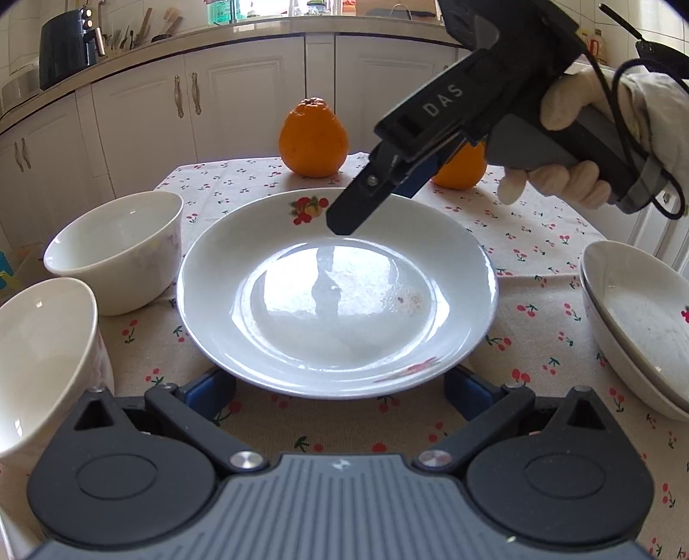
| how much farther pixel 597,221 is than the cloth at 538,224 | 42.4 centimeters. |
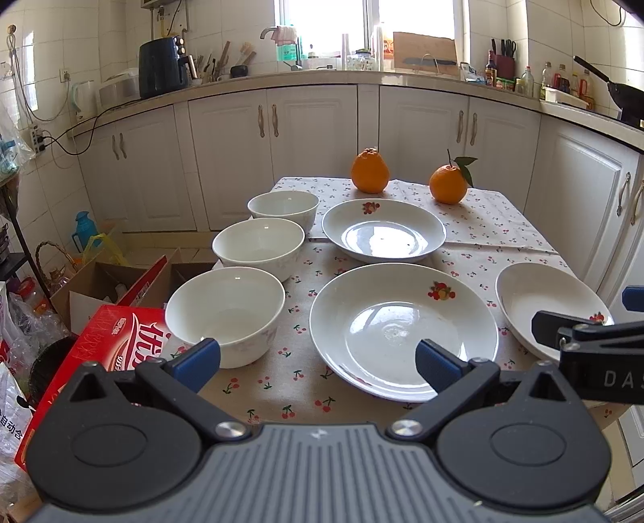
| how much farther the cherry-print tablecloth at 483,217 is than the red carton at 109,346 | 7.9 centimeters. |
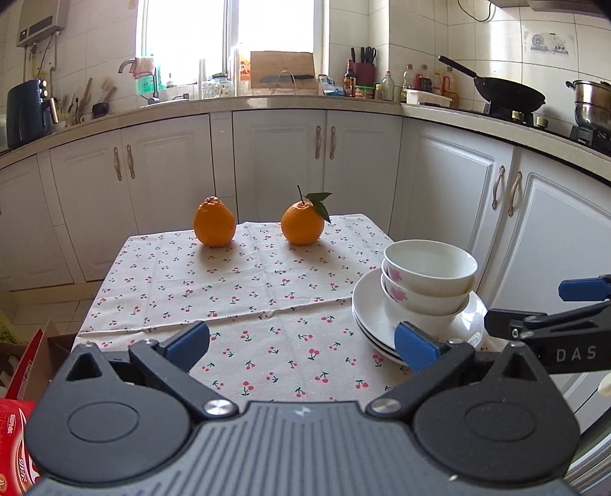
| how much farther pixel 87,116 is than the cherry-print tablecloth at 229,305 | 70.7 centimeters. |
